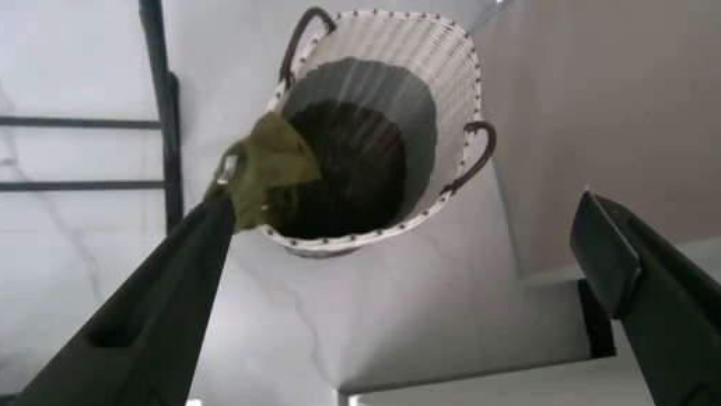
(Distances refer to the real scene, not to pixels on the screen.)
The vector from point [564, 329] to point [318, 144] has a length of 87.3 centimetres.
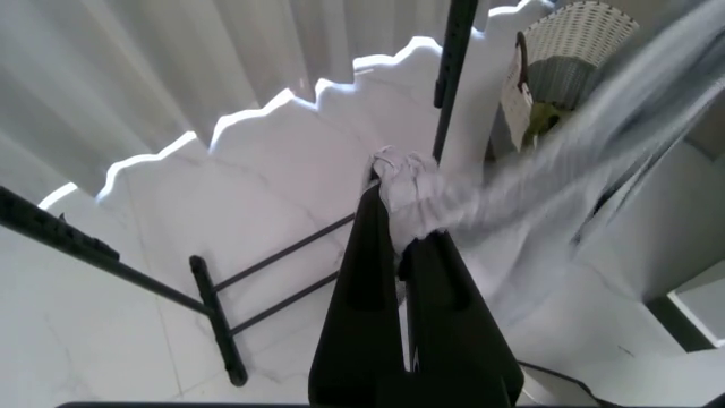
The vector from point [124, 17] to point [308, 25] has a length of 51.9 centimetres.
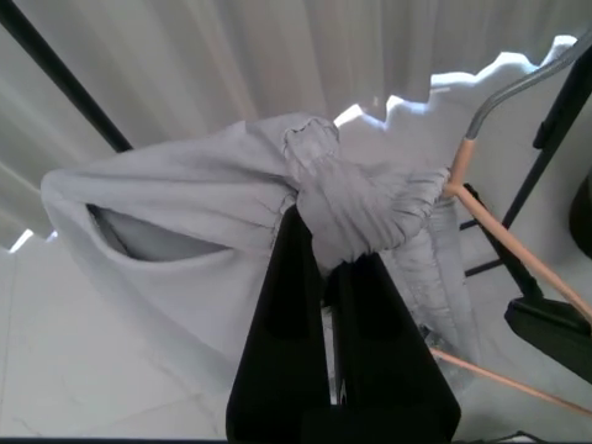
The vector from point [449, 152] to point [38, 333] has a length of 157.5 centimetres.
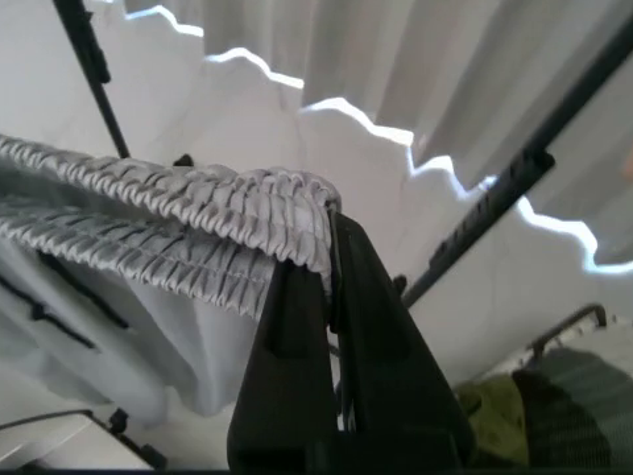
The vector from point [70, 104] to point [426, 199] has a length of 118.9 centimetres.
